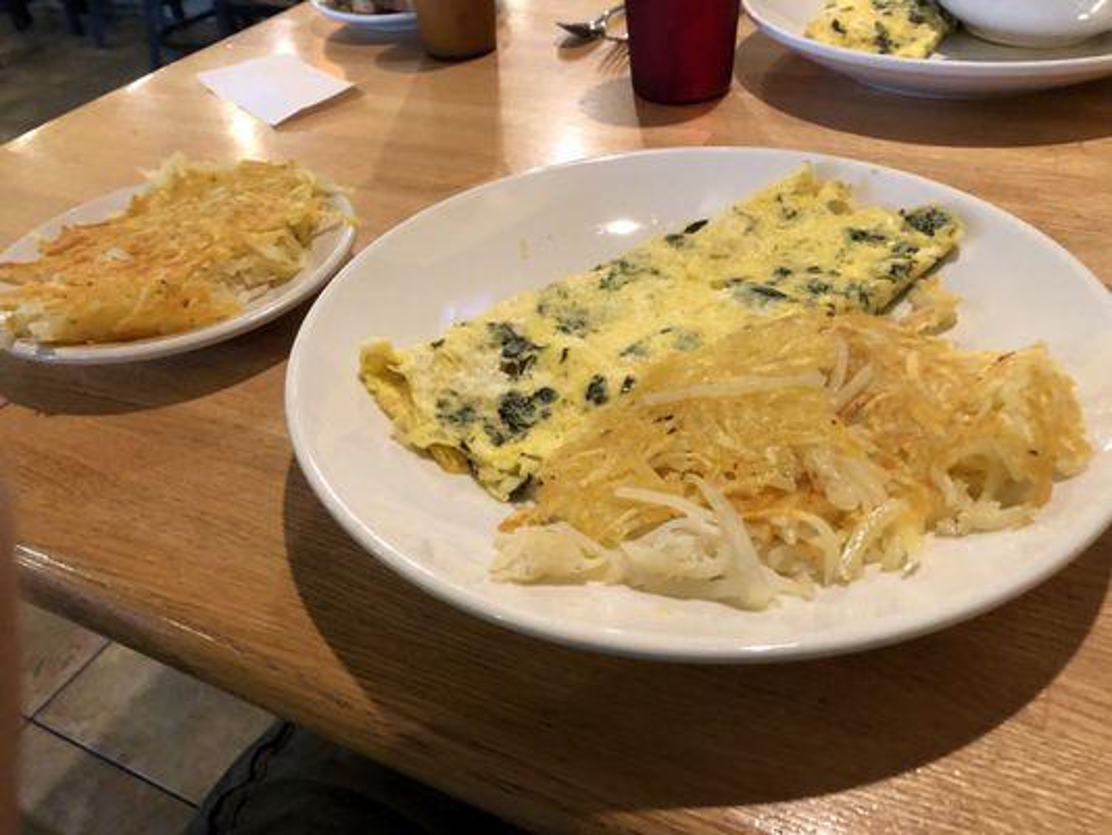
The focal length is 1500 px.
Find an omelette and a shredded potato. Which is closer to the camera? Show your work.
Omelette: at (641, 322), depth ≈ 57.0 cm
Shredded potato: at (798, 462), depth ≈ 47.3 cm
Compare the depths: 47.3 < 57.0
Answer: shredded potato
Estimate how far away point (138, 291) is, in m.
0.59
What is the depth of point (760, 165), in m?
0.63
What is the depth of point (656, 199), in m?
0.64
